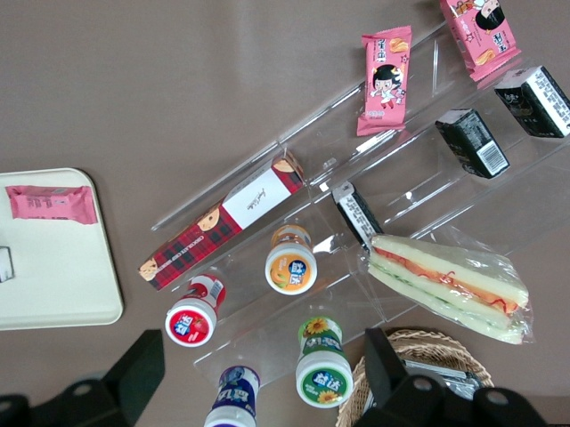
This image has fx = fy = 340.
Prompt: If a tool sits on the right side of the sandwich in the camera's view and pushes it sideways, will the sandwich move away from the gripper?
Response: no

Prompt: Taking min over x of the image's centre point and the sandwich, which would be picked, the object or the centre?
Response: the centre

